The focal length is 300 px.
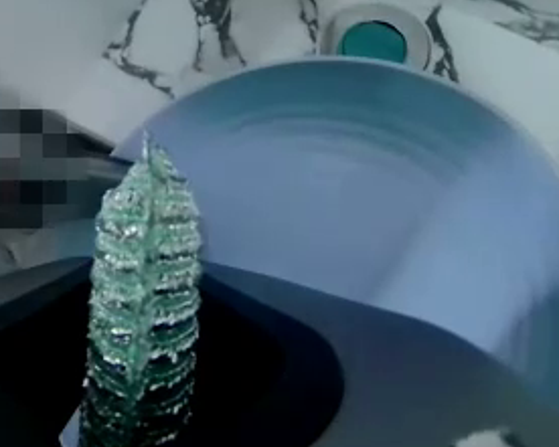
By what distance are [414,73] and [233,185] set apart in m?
0.098

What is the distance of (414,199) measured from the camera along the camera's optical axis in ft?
0.476

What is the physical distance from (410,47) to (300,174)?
0.092 m

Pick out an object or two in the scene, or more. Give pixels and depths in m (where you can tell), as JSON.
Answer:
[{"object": "round teal drain plug", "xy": [379, 35], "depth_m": 0.160}, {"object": "flat green glittery mesh scrubber", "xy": [140, 292]}]

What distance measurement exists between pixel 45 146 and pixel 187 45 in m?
0.130

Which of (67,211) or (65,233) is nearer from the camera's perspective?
(67,211)

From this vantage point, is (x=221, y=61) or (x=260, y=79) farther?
(x=221, y=61)

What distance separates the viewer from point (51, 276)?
0.243 ft

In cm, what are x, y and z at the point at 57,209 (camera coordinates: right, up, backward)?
(-10.0, 0.0, -11.9)

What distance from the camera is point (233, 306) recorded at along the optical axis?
8.6cm

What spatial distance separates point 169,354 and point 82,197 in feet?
0.290

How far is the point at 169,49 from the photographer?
0.615ft

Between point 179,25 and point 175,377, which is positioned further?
point 179,25

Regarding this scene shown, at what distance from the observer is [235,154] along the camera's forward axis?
0.161m

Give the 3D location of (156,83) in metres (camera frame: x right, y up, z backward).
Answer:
(-0.082, 0.096, -0.187)

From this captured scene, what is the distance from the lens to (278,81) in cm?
14.0

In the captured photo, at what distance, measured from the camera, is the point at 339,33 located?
16.4 centimetres

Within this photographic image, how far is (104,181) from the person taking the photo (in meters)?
0.129
